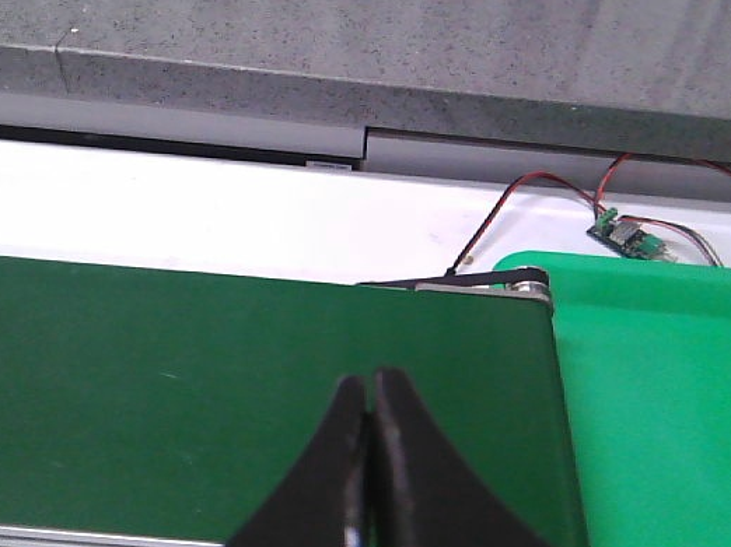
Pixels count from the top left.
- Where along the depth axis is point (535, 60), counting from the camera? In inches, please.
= 20.8
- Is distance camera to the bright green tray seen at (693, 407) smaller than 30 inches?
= Yes
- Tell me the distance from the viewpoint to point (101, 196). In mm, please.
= 522
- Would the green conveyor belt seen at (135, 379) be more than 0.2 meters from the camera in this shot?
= Yes
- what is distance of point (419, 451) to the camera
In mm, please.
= 86
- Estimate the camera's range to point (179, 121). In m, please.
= 0.546
